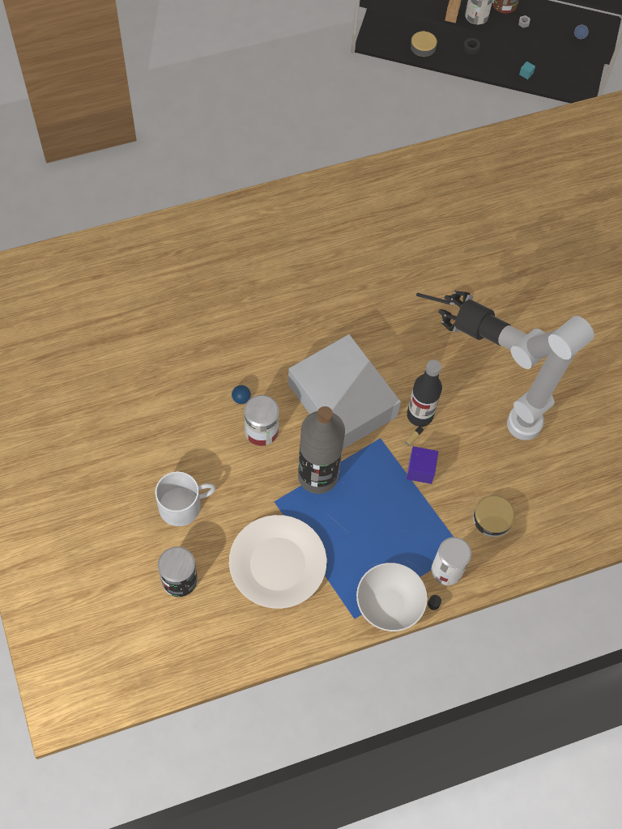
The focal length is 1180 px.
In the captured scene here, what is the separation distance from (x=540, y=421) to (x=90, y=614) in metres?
1.050

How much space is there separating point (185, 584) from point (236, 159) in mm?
1785

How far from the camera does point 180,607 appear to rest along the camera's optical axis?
241.4 cm

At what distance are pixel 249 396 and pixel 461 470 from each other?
492mm

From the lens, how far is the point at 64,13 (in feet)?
10.414

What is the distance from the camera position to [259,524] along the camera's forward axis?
2.477 metres

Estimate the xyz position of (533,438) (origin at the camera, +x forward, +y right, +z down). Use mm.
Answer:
(2604, 492, 53)

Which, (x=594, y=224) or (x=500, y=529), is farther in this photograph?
(x=594, y=224)

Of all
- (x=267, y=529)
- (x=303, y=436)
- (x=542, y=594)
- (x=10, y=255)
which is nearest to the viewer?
(x=303, y=436)

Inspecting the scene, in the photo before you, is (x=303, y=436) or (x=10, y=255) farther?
(x=10, y=255)

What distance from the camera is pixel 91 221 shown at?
360.0 centimetres

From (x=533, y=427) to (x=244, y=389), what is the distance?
0.640m

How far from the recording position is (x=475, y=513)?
8.188ft

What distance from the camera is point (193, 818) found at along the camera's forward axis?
184.4cm

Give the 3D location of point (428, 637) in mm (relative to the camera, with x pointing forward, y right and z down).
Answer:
(3081, 309, 584)

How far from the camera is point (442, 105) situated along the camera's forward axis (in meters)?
3.845

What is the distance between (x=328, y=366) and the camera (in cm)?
257.7
